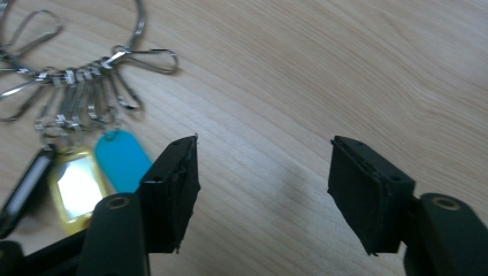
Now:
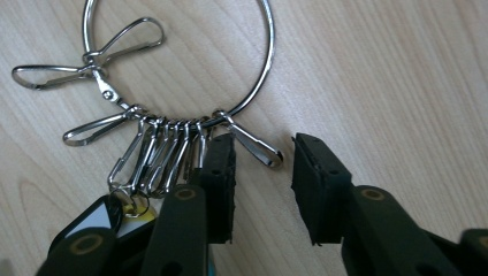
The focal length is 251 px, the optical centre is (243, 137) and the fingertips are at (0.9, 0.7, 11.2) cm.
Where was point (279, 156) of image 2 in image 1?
[174, 61]
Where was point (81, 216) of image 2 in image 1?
[25, 173]
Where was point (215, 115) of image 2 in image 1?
[114, 51]
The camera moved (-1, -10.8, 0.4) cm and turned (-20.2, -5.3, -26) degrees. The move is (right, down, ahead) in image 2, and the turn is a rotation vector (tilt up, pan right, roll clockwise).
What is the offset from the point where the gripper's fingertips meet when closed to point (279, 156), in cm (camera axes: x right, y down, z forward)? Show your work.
Match in image 1: (174, 61)
Lens distortion: small
With the camera's turn undone = (174, 61) rotated by (20.2, 5.3, 26) degrees = (256, -71)
Disparity in y = -71 - 156 = -227 px
Pixels from centre = -71 - 137 = -208 px
Depth = (focal length * move down - pixels from centre * move ahead) / disparity = (251 * (-10.8) - (-208) * 0.4) / (-227) = (-2710.8 - (-83.2)) / (-227) = -2627.6 / (-227) = 11.6 cm
Right of the camera = (x - centre x) * depth / focal length = (279 - 243) * 11.6 / 251 = 1.7 cm
Down from the camera = (y - centre y) * depth / focal length = (156 - 137) * 11.6 / 251 = 0.9 cm
Offset = (right, down, depth) - fingertips = (1.7, 0.9, 11.6) - (0.9, 0.7, 11.2) = (0.8, 0.2, 0.4) cm
If I closed now, would that point be between the fingertips? yes
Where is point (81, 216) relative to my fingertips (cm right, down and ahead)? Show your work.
Match in image 1: (25, 173)
Lens distortion: small
With the camera's turn undone = (25, 173) rotated by (20.2, 5.3, 26) degrees = (73, -9)
Disparity in y = -9 - 216 = -225 px
Pixels from centre = -9 - 137 = -146 px
Depth = (focal length * move down - pixels from centre * move ahead) / disparity = (251 * (-10.8) - (-146) * 0.4) / (-225) = (-2710.8 - (-58.4)) / (-225) = -2652.4 / (-225) = 11.8 cm
Right of the camera = (x - centre x) * depth / focal length = (81 - 243) * 11.8 / 251 = -7.6 cm
Down from the camera = (y - centre y) * depth / focal length = (216 - 137) * 11.8 / 251 = 3.7 cm
Offset = (right, down, depth) - fingertips = (-7.6, 3.7, 11.8) - (0.9, 0.7, 11.2) = (-8.5, 3.0, 0.6) cm
If I closed now, would that point be between the fingertips? no
